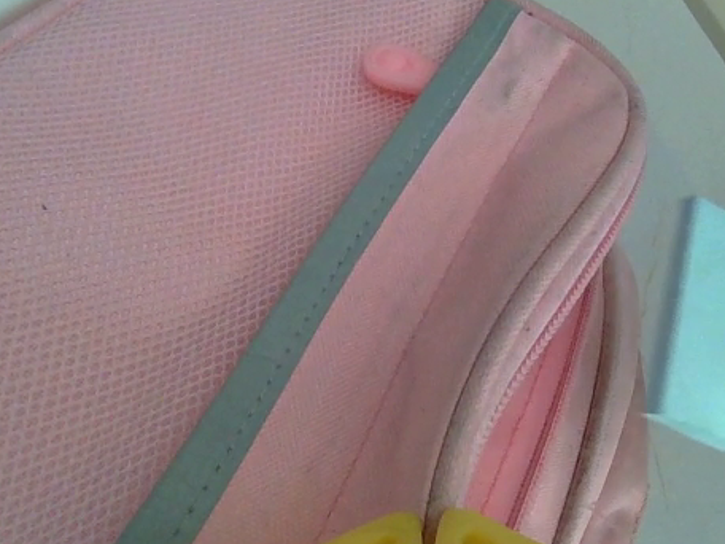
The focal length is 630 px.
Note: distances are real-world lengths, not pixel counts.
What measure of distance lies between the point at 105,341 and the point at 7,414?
26mm

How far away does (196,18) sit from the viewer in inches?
7.45

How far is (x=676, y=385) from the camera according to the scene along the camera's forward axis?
127 mm

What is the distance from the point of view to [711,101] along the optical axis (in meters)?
0.460

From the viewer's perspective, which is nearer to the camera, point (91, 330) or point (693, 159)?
point (91, 330)

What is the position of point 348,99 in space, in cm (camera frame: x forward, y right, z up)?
(17.8, -0.3, 4.8)

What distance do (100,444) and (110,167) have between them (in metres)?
0.071

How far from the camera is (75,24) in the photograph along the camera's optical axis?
187 millimetres

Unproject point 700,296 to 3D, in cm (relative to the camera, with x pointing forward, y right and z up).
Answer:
(13.3, 7.5, -0.5)

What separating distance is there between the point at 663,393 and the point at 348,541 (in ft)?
0.268

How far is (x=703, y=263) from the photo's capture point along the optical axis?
0.440 feet

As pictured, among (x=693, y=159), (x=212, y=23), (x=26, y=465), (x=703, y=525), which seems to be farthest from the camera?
(x=693, y=159)

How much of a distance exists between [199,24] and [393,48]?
0.057 m

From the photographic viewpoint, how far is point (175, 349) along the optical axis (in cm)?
15.5

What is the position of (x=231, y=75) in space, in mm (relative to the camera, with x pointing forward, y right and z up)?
(182, -36, 55)

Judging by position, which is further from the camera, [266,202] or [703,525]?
[703,525]

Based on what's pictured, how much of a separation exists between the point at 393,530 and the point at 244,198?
0.351ft

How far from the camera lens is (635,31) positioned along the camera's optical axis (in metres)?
0.447

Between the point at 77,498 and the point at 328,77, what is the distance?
0.409 feet

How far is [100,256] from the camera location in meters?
0.162

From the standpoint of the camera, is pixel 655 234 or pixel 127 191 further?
pixel 655 234

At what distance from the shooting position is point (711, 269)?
13.4cm

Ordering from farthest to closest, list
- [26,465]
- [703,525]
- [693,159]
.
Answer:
[693,159] → [703,525] → [26,465]
